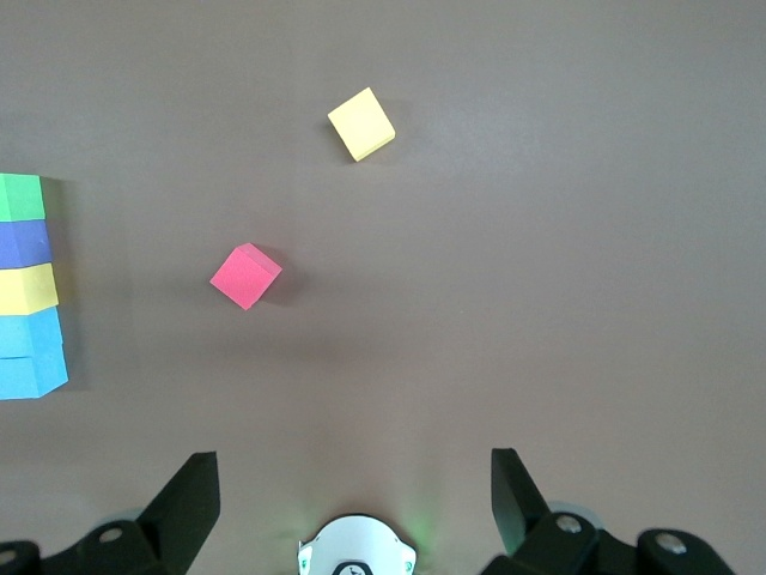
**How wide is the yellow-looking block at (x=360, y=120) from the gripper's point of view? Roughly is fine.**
About 61 millimetres.

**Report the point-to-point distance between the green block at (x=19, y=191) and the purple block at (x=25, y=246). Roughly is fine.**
About 72 millimetres.

